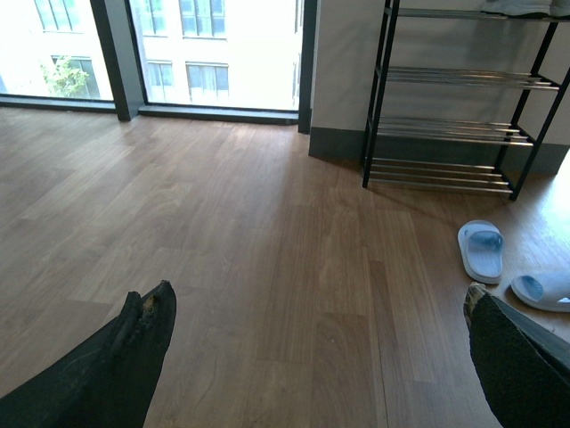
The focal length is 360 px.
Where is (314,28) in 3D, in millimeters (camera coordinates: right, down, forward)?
(119, -754, 1402)

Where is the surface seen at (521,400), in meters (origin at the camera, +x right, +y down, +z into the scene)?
(0.052, 0.040, 0.078)

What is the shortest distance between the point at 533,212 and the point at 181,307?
1.061m

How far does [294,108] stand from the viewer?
6.171 feet

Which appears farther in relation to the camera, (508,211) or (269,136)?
(269,136)

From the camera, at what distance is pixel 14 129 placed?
1.698 m

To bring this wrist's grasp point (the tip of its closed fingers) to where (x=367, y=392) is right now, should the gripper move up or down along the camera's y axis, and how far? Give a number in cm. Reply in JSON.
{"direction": "down", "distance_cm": 27.6}

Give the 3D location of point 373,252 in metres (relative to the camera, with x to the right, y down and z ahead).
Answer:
(0.229, 0.087, 0.916)

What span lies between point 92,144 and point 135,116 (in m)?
0.389

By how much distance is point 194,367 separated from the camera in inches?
25.23

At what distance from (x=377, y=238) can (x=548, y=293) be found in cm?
39.4

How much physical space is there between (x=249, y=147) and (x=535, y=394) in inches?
59.16

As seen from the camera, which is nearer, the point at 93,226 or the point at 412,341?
the point at 412,341

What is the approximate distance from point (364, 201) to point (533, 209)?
20.47 inches

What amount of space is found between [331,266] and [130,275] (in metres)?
0.481

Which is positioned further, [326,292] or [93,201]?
[93,201]

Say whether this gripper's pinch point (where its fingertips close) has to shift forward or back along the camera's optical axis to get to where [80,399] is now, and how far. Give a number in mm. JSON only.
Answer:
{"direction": "back", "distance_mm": 42}

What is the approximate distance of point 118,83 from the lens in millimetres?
1726

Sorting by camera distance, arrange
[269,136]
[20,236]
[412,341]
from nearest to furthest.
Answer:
[412,341] → [20,236] → [269,136]

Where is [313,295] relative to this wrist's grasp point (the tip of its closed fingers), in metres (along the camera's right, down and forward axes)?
(0.056, 0.148, 0.686)

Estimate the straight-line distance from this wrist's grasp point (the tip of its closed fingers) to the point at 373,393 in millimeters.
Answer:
592

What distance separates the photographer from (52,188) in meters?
1.194

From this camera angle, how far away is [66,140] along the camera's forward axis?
5.207 ft

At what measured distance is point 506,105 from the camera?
1205mm

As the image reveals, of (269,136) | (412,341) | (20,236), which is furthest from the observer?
(269,136)

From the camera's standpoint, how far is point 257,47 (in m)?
1.749

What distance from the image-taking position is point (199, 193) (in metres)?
1.180
